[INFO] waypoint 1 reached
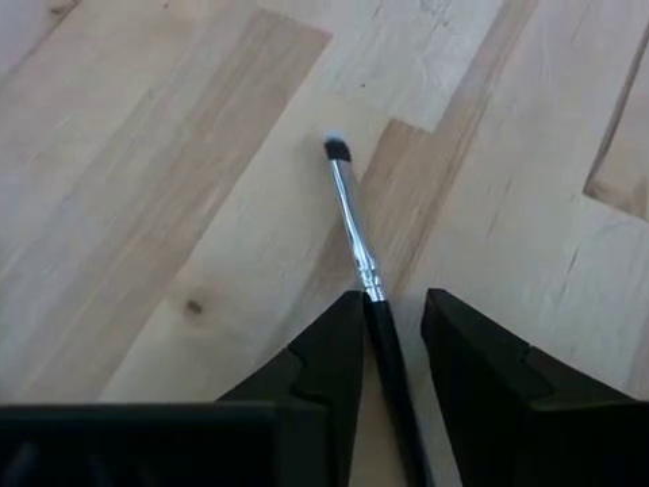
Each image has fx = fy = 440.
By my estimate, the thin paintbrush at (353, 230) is 5 inches from the camera.
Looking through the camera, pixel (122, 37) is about 6 inches away.
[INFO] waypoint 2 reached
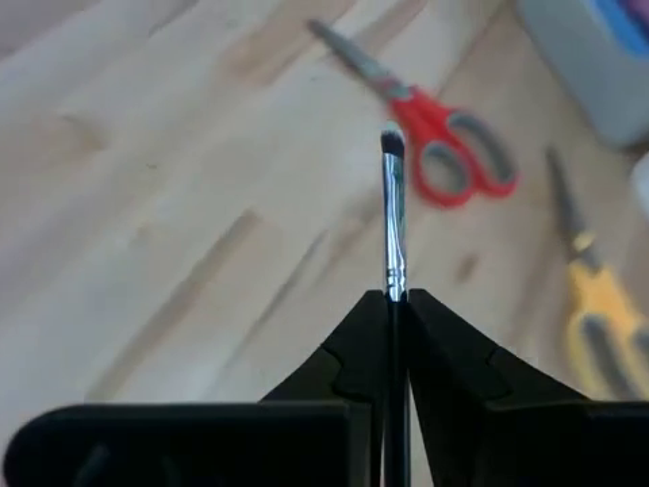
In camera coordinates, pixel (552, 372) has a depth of 9 inches.
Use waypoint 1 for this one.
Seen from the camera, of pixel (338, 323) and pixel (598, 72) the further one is pixel (598, 72).
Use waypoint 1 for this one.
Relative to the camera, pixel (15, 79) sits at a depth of 6 inches.
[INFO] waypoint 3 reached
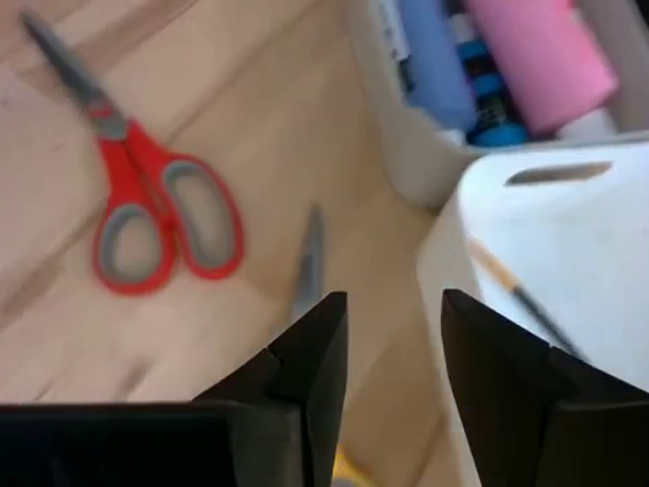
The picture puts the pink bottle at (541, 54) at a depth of 9 inches.
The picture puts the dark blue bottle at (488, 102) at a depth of 10 inches.
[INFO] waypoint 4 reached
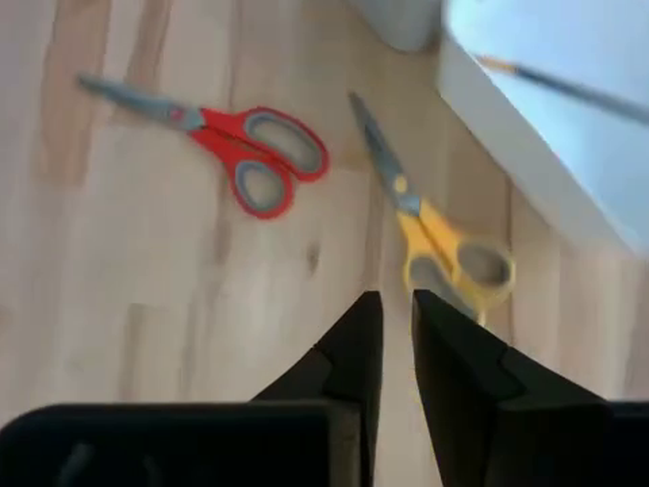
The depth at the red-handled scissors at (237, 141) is 13 inches.
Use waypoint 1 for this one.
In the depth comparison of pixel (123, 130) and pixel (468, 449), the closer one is pixel (468, 449).
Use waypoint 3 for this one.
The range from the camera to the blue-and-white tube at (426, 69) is 9 inches.
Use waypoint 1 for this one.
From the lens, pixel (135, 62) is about 6 inches away.
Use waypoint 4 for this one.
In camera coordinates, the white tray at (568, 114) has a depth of 12 inches.
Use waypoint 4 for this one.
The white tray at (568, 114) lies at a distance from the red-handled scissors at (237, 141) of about 10 inches.
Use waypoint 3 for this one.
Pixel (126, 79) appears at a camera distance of 10 inches.
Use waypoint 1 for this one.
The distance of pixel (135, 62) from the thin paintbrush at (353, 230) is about 4 inches.
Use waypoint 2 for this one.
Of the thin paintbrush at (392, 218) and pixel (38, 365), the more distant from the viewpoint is pixel (38, 365).
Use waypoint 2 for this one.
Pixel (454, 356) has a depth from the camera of 3 inches.
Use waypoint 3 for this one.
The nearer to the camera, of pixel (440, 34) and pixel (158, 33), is pixel (440, 34).
